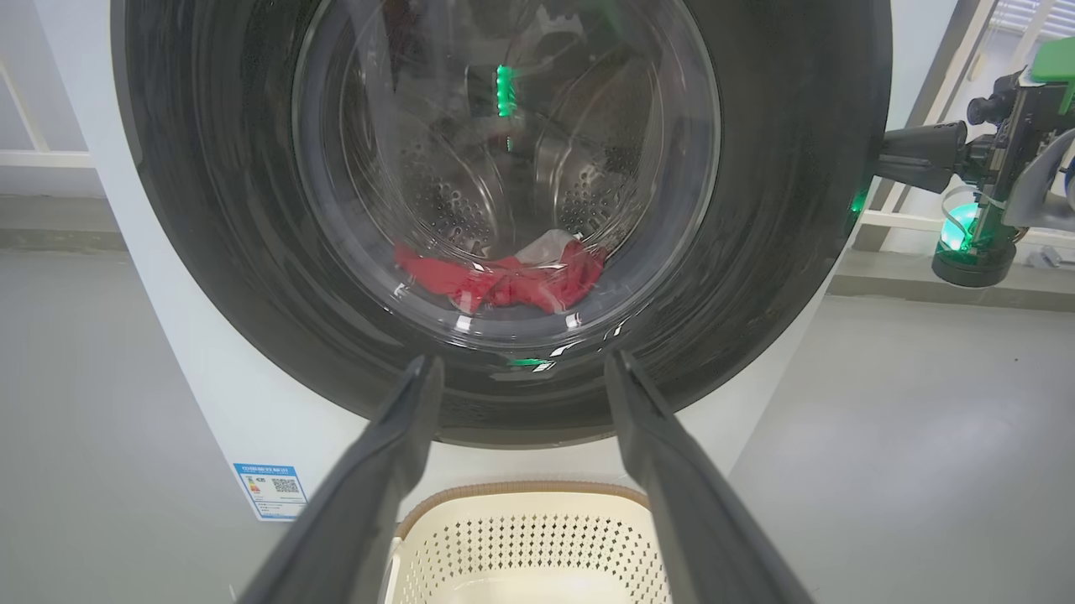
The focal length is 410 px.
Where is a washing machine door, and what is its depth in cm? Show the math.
Location: (210, 209)
Endpoints: (160, 224), (851, 224)
Apparent span = 851 - 160 = 691 px
True span: about 48.1 cm
Depth = focal length * true span / apparent span = 410 * 48.1 / 691 = 28.5 cm
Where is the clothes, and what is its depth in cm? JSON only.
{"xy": [504, 281], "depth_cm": 41.4}
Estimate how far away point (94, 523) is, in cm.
51.1
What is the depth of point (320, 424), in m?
0.426
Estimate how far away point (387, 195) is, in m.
0.360
